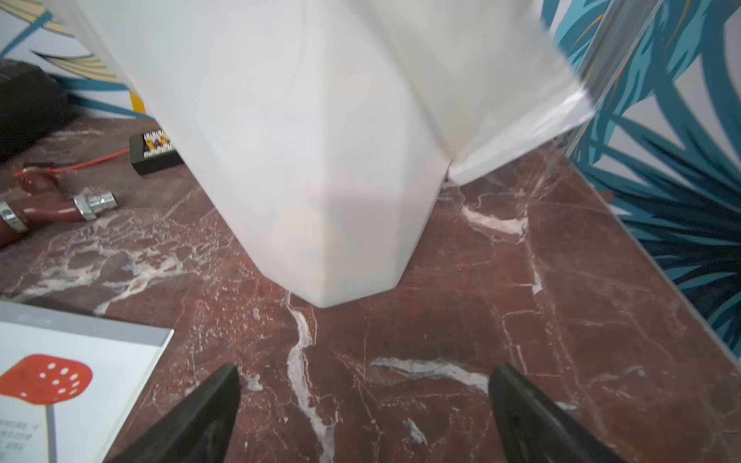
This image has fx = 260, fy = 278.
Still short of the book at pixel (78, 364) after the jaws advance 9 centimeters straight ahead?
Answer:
No.
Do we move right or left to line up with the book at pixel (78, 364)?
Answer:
Left.
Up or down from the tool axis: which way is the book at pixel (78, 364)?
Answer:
Down.
